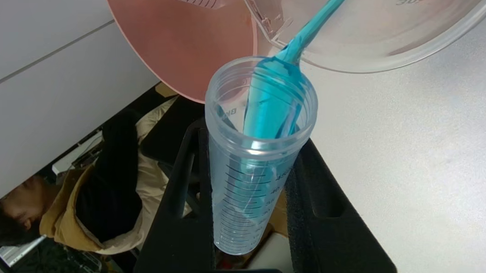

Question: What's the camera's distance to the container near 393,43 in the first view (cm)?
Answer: 10.2

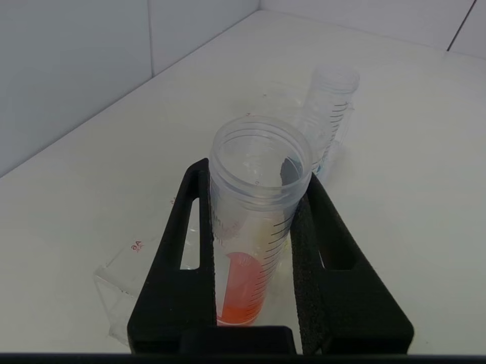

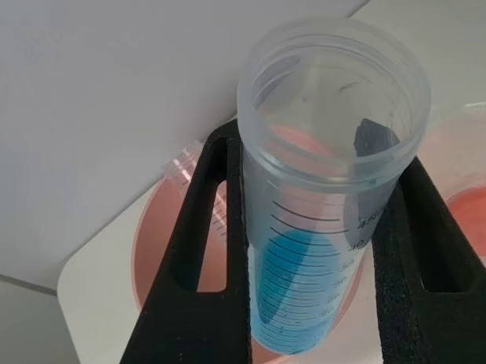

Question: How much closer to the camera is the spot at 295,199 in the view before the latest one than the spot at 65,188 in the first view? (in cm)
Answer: 81.9

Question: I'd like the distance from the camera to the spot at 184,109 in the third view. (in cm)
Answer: 40.1

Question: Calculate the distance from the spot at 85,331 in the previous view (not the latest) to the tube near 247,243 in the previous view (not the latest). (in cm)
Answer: 15.2

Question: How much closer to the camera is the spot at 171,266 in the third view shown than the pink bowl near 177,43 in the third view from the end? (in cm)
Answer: 17.4

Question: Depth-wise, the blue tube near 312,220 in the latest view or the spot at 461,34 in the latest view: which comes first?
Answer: blue tube near 312,220 in the latest view

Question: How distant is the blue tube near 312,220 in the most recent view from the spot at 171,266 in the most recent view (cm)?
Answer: 3.0

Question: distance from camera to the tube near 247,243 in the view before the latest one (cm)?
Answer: 11.5

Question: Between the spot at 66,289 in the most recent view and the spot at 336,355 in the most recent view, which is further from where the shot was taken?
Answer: spot at 66,289 in the most recent view

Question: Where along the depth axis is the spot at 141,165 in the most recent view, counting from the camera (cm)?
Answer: 42.0

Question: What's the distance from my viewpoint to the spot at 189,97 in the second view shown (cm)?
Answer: 42.0

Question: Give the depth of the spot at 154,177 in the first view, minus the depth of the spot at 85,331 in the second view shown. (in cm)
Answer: 74.2

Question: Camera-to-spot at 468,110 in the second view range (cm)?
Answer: 47.5

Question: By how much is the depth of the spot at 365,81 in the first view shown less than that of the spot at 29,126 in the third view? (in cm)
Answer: 10.9

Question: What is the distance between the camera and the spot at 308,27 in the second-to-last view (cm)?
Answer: 66.5

